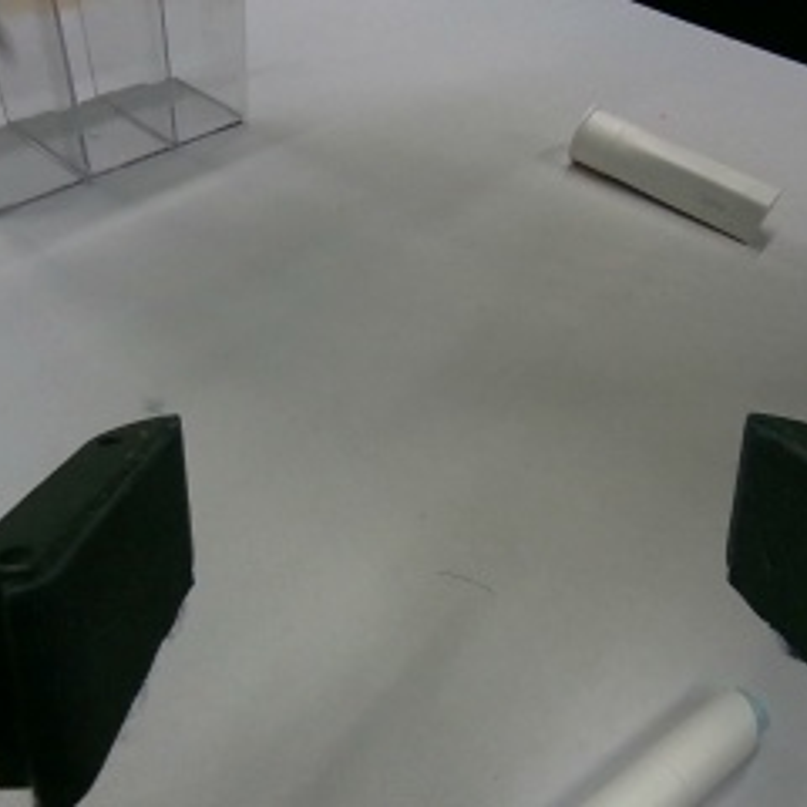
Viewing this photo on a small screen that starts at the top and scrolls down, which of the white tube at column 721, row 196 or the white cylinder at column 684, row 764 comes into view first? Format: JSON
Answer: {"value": "the white tube"}
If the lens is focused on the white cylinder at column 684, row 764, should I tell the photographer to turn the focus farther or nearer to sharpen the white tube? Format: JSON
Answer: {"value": "farther"}
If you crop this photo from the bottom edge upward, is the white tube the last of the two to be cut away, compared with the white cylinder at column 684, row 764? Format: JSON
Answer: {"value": "yes"}
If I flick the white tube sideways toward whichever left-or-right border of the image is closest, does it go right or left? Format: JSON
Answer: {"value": "right"}
